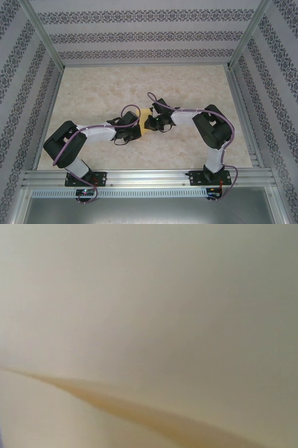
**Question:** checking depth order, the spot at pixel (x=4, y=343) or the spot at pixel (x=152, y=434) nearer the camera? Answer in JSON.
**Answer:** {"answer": "spot at pixel (x=152, y=434)"}

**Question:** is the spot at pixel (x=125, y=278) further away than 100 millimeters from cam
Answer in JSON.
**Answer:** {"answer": false}

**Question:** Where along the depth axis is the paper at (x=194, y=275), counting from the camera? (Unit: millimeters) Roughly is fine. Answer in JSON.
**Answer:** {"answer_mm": 65}

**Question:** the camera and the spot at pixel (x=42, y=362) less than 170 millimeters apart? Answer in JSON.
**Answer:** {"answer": true}

